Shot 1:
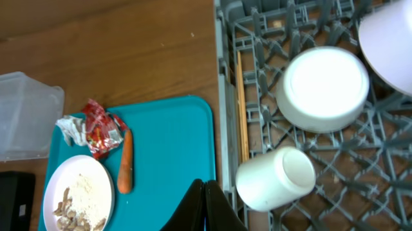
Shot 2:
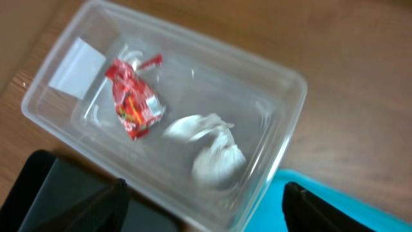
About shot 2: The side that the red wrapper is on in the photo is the left.
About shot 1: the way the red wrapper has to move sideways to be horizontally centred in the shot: right.
